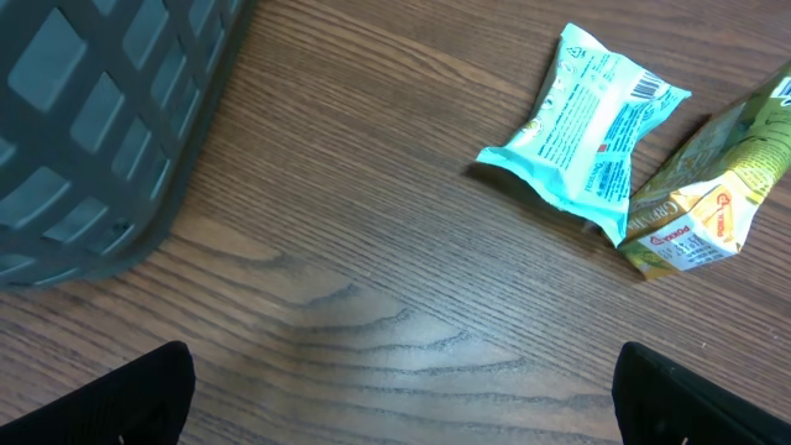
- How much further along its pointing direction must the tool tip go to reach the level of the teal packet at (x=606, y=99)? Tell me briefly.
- 16.7 centimeters or so.
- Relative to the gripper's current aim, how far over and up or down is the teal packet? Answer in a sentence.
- I'd say 12.0 centimeters right and 3.5 centimeters up.
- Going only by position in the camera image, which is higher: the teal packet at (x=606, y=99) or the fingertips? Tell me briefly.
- In the camera image, the teal packet at (x=606, y=99) appears higher than the fingertips.
